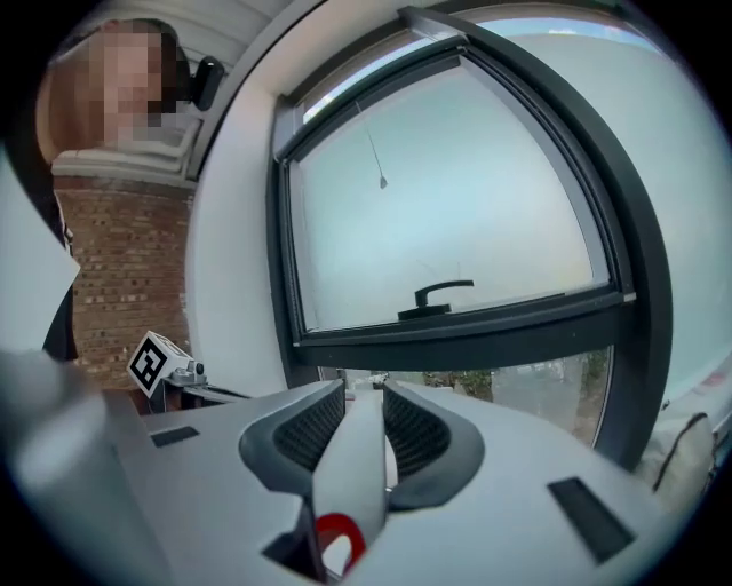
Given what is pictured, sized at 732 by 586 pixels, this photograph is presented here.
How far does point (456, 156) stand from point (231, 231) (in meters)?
0.690

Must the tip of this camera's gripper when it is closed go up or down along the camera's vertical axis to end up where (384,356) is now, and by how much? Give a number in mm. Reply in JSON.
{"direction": "down", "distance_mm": 87}

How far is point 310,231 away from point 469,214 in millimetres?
496

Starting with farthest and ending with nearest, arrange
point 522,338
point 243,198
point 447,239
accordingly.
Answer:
point 243,198
point 447,239
point 522,338

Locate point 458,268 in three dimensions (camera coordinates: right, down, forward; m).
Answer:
(0.194, -0.055, 0.331)

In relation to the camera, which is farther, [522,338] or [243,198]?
[243,198]

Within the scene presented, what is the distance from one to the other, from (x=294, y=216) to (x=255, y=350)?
0.487 metres

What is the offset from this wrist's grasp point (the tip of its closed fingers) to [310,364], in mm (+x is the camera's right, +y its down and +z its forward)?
(-168, 172, 417)

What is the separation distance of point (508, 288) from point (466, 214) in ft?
0.576

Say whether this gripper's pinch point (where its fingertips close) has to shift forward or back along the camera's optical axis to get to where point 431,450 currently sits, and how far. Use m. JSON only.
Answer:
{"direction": "back", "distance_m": 0.053}

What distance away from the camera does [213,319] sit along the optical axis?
39.3 centimetres

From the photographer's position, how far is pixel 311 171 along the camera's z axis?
0.584 m

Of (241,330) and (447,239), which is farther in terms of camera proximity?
(241,330)

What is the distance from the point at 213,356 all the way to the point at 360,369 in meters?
0.411

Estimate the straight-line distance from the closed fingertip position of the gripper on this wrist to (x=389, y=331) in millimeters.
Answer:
280

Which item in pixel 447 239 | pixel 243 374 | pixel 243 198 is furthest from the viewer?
pixel 243 198

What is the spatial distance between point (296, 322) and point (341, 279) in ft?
0.679

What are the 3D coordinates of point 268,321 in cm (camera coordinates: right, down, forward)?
(-32.7, 8.9, 53.8)

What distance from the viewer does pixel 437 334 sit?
12.15 inches

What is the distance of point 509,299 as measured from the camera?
10.70 inches

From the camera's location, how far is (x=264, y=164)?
607 millimetres

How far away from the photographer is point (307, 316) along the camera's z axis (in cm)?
56.0

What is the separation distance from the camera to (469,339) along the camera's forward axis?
0.928 ft

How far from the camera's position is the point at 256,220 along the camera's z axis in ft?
1.832

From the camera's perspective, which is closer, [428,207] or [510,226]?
[510,226]

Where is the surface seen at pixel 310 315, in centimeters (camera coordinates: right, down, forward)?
(-18.2, 6.9, 56.6)

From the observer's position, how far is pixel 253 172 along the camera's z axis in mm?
558
